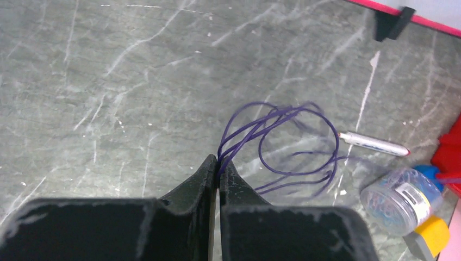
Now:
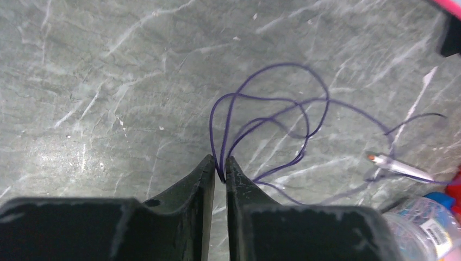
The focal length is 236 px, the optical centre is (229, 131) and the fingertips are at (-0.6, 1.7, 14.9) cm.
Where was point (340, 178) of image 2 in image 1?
[313, 156]
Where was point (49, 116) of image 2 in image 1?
[70, 122]
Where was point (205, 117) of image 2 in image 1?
[182, 112]
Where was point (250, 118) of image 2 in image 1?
[219, 110]
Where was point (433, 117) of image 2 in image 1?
[392, 94]
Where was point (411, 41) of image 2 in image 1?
[348, 34]
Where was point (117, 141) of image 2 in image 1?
[118, 137]
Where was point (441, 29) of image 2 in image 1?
[372, 21]
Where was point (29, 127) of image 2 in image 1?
[57, 131]
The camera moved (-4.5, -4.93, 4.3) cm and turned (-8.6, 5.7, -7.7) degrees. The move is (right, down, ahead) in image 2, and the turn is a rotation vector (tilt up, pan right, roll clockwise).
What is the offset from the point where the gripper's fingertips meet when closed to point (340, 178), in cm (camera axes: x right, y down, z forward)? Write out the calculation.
Match in image 1: (313, 156)
Lens distortion: small
Corrected for the turn = (313, 156) rotated by (8.6, -5.7, 7.7) degrees = (285, 129)
Disparity in x = 285 - 340 = -55 px
Pixels from centre = 285 - 229 = 56 px
Depth = (focal length · move right - pixels from centre · move ahead) / disparity = (236 · (-4.5) - 56 · 4.3) / (-55) = (-1062 - 240.8) / (-55) = -1302.8 / (-55) = 23.7 cm
Right of the camera = (x - centre x) · depth / focal length = (340 - 229) · 23.7 / 236 = 11.1 cm
Down from the camera = (y - centre y) · depth / focal length = (178 - 131) · 23.7 / 236 = 4.7 cm
Offset = (right, down, depth) - fingertips = (11.1, 4.7, 23.7) - (-0.6, 1.7, 14.9) = (11.7, 3.0, 8.8) cm
Between the fingers? no
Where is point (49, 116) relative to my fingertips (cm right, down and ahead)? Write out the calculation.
Match in image 1: (70, 122)
Lens distortion: small
Corrected for the turn = (70, 122) rotated by (8.6, -5.7, 7.7) degrees = (34, 59)
Disparity in y = 59 - 116 = -57 px
Pixels from centre = 59 - 131 = -72 px
Depth = (focal length · move down - pixels from centre · move ahead) / disparity = (236 · (-4.93) - (-72) · 4.3) / (-57) = (-1163.48 - (-309.6)) / (-57) = -853.88 / (-57) = 15.0 cm
Right of the camera ≈ -11.7 cm
Down from the camera ≈ -1.0 cm
Offset = (right, down, depth) - fingertips = (-11.7, -1.0, 15.0) - (-0.6, 1.7, 14.9) = (-11.1, -2.7, 0.1) cm
Between the fingers? no
